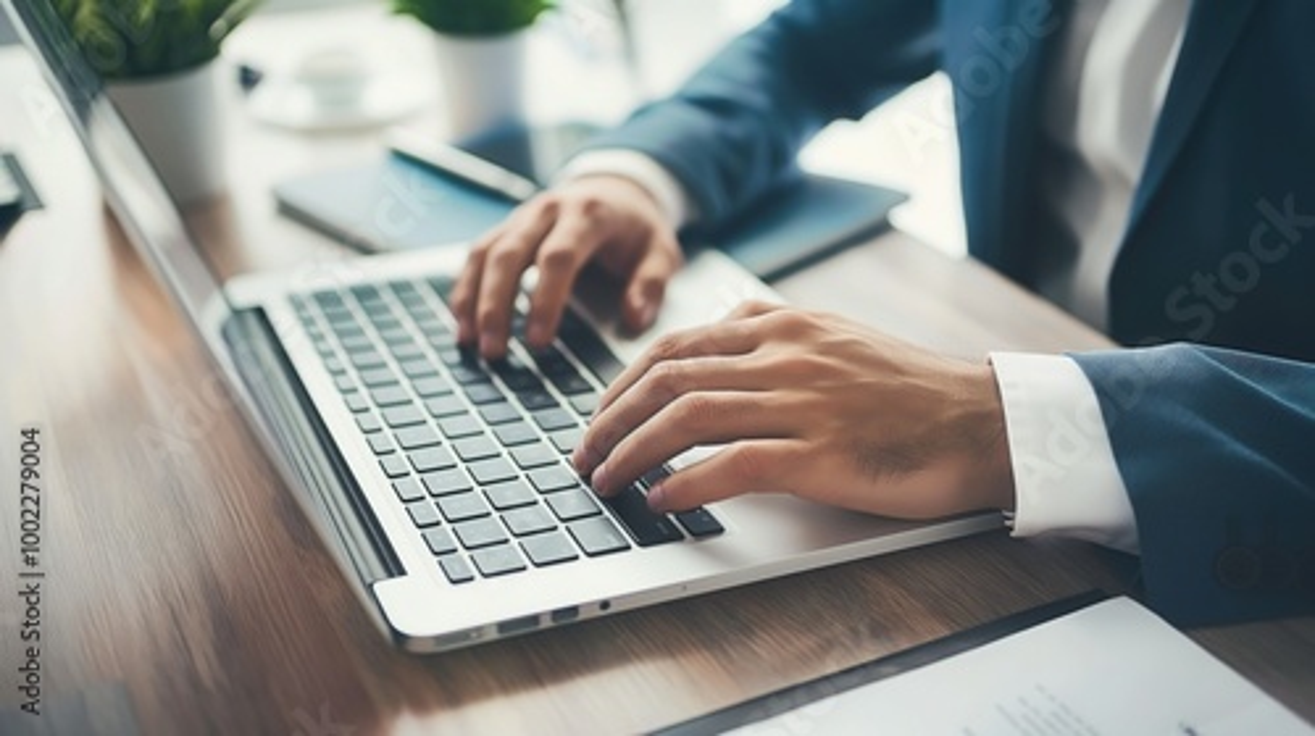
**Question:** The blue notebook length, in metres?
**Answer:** 0.341

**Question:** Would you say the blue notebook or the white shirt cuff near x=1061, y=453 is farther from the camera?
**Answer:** blue notebook

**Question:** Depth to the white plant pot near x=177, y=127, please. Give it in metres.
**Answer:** 1.179

